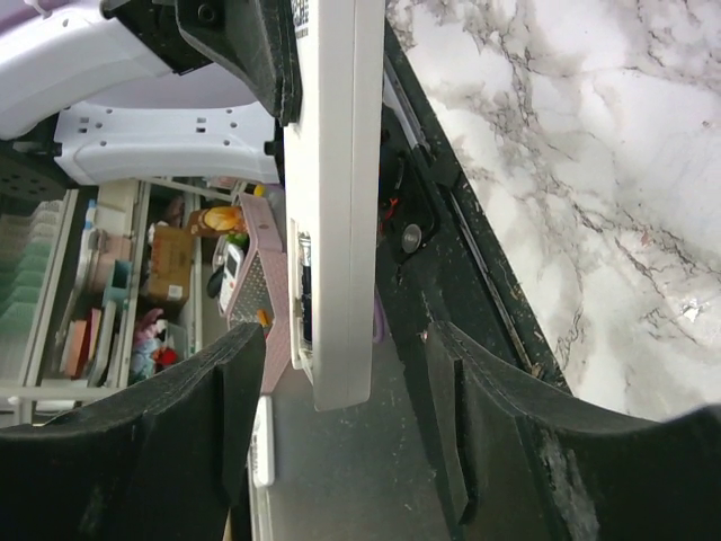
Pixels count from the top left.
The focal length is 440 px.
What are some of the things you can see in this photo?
White box-shaped object, marbled surface, pink basket, shelves, black gripper fingers
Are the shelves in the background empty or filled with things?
Filled with assorted items
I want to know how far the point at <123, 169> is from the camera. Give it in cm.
40.4
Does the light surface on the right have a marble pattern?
Yes, grey marble veins
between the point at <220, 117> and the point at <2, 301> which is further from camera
point at <2, 301>
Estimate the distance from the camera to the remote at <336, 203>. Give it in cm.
12.2
